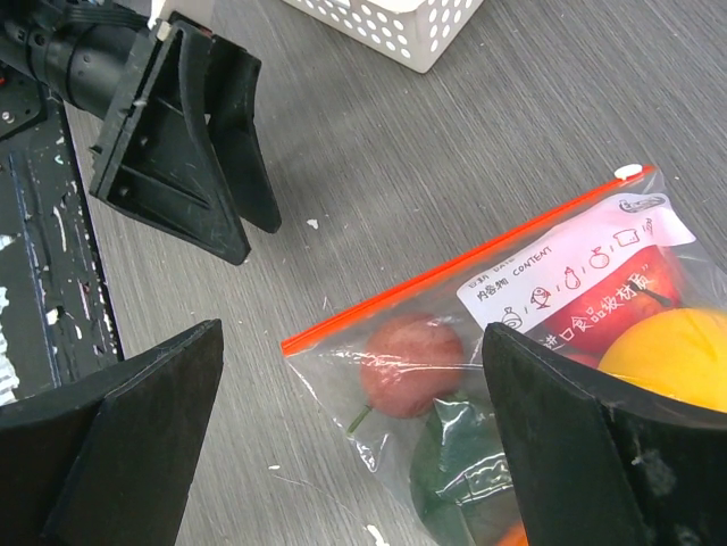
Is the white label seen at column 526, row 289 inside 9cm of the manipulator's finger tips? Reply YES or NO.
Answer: NO
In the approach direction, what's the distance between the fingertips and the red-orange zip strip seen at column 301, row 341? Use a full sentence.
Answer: The red-orange zip strip seen at column 301, row 341 lies ahead of the gripper tips, along the gripper axis, by 7.1cm.
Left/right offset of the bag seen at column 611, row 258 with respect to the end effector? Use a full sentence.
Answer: The arm's lateral step to align the jaws with the bag seen at column 611, row 258 is 12.7cm right.
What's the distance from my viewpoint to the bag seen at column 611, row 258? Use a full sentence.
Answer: Looking through the camera, the bag seen at column 611, row 258 is about 21.8cm away.
